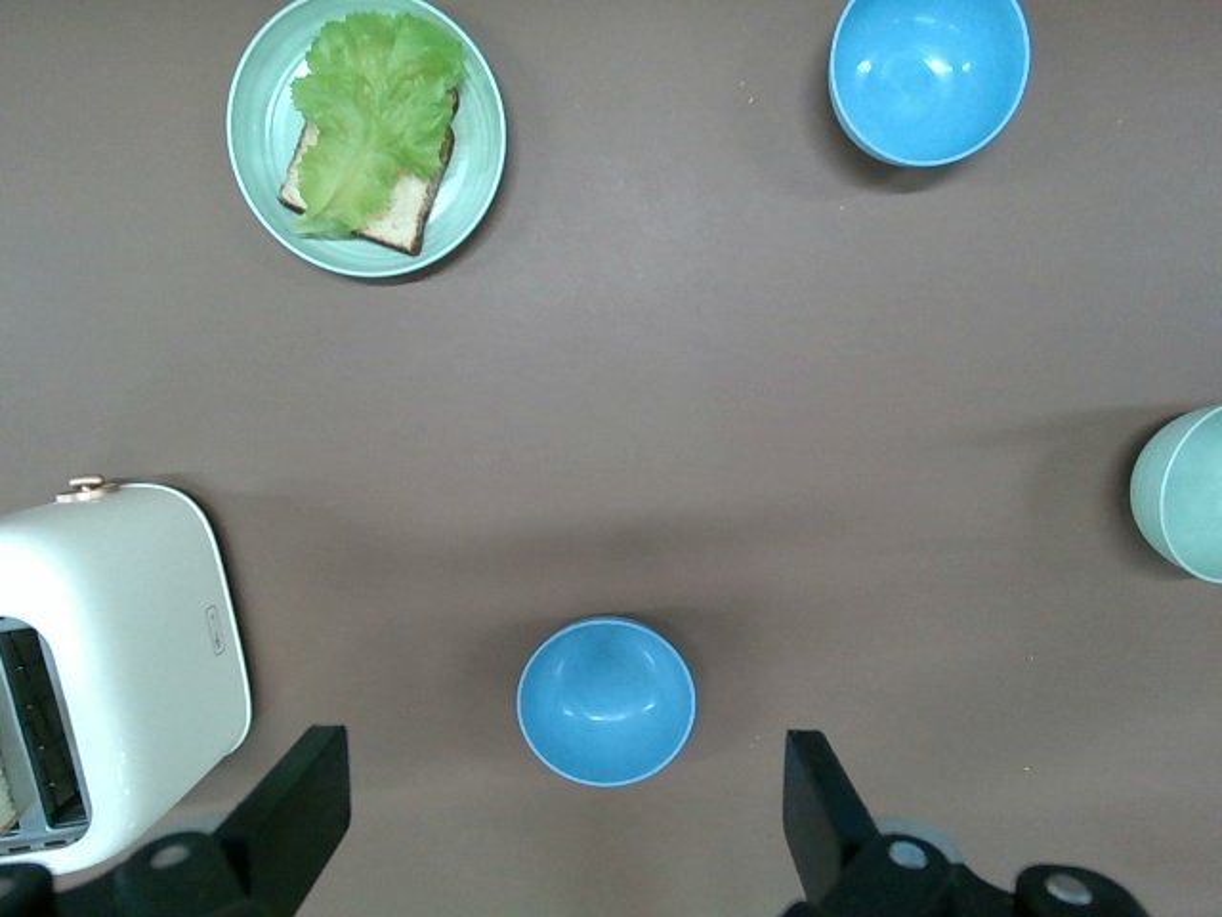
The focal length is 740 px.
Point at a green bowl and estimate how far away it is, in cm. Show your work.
Position in the image: (1184, 493)
Edge pixels: (1175, 419), (1175, 564)
Span in pixels = 564 − 419 = 145 px
True span ≈ 10.7 cm
Distance = focal length × true span ÷ span in pixels = 740 × 10.7 ÷ 145 = 54.6 cm
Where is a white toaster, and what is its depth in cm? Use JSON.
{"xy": [115, 669], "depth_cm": 44.8}
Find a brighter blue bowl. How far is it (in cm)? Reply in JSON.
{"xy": [927, 71], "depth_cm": 53.4}
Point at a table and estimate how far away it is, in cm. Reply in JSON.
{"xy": [762, 419], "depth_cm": 57.8}
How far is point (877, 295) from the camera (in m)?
0.564
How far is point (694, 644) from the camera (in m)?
0.604
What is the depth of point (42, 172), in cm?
55.1
